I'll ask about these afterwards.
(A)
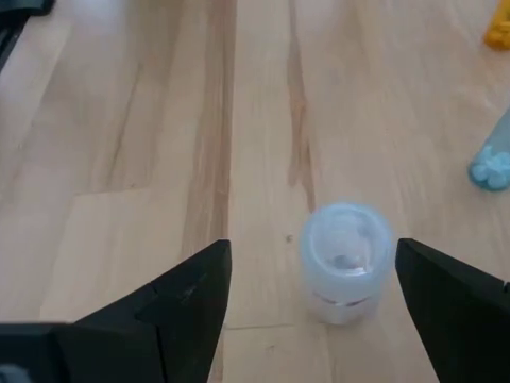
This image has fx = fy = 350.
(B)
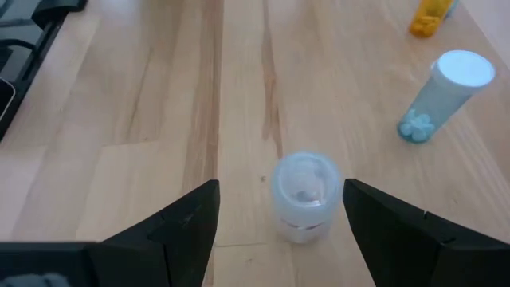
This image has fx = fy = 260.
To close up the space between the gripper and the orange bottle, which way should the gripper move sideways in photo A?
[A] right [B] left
A
